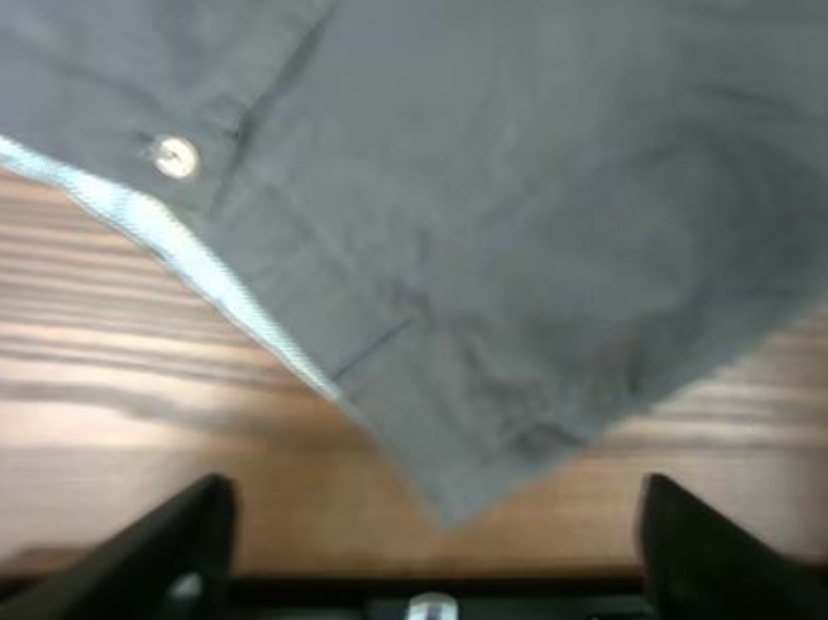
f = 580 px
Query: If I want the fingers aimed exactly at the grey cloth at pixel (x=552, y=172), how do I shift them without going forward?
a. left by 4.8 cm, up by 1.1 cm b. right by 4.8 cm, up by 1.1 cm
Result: b. right by 4.8 cm, up by 1.1 cm
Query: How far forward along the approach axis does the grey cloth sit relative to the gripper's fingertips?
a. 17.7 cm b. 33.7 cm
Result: a. 17.7 cm
